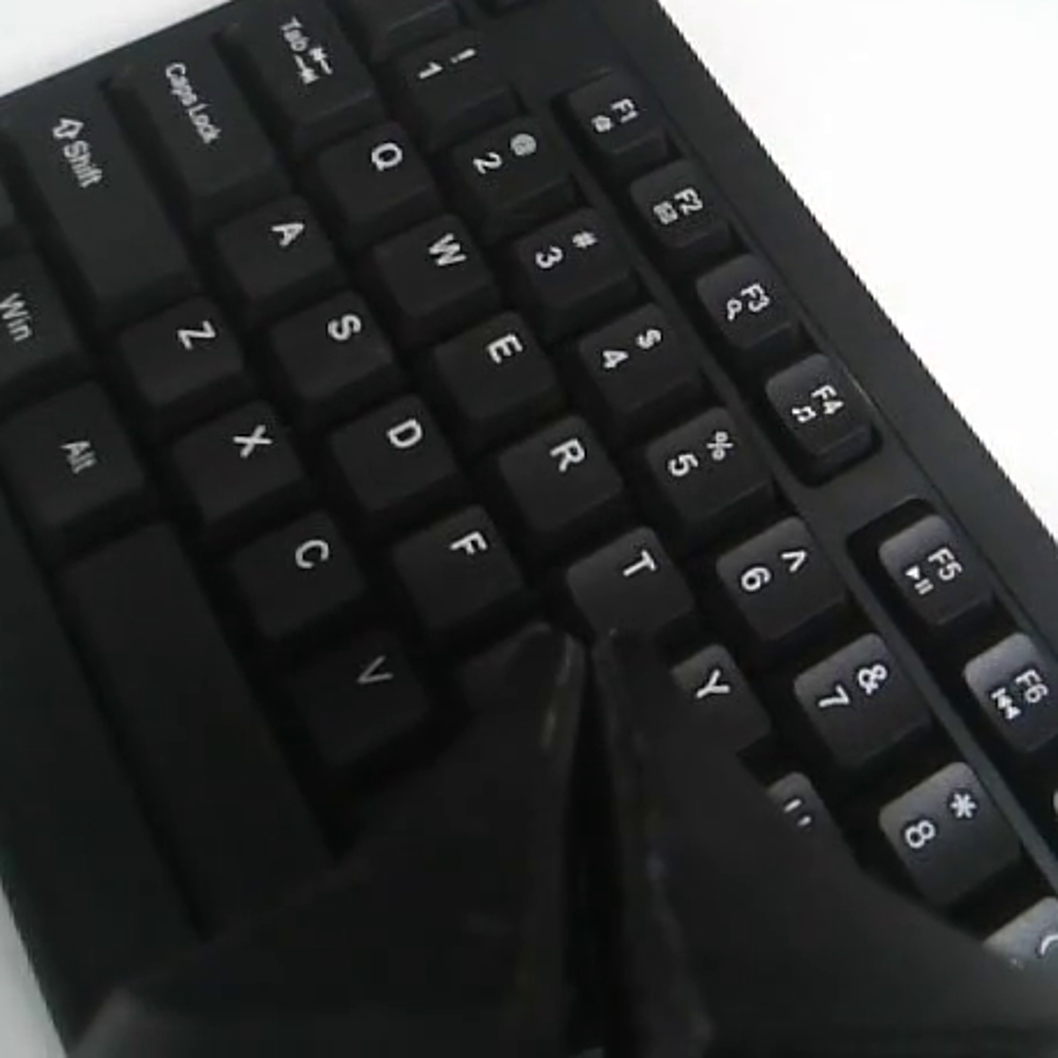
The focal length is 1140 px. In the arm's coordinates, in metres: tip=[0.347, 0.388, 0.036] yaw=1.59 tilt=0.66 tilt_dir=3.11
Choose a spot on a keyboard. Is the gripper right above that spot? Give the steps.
Keyboard: at (375, 324)
Going straight down, the gripper lands at: (569, 783)
Offset right in the image ≈ -0.030 m
Offset up in the image ≈ 0.065 m
Image right, in the arm's axes = (cos(yaw), sin(yaw)) = (cos(1.59), sin(1.59)) = (-0.019, 1.000)
Image up, in the arm's axes = (-sin(yaw), cos(yaw)) = (-1.000, -0.019)
Move = offset right · image right + offset up · image up = -0.030 · (-0.019, 1.000) + 0.065 · (-1.000, -0.019) = (-0.064, -0.031) m
Goal = tip + move = (0.347, 0.388) + (-0.064, -0.031) = (0.283, 0.357) m
Distance to move = √((-0.064)² + (-0.031)²) = 0.071 m
Lined up (within 0.02 m)? 0.071 ≥ 0.02, so no
